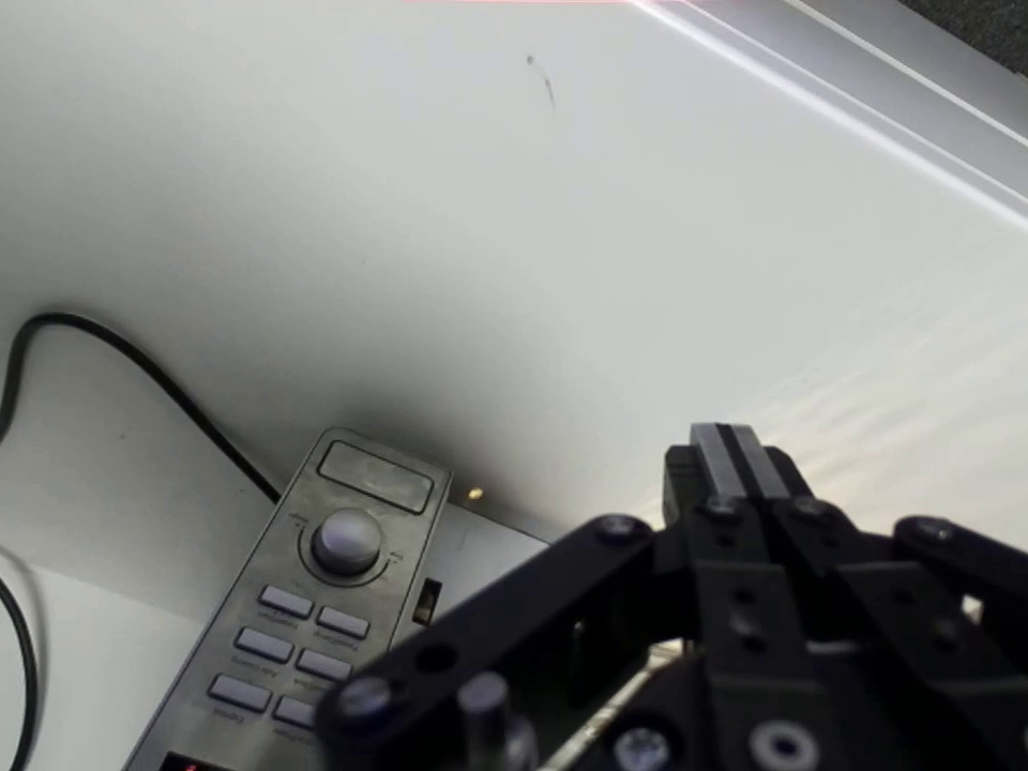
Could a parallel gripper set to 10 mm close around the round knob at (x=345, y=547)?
No.
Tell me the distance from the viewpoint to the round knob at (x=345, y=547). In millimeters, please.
354 mm.
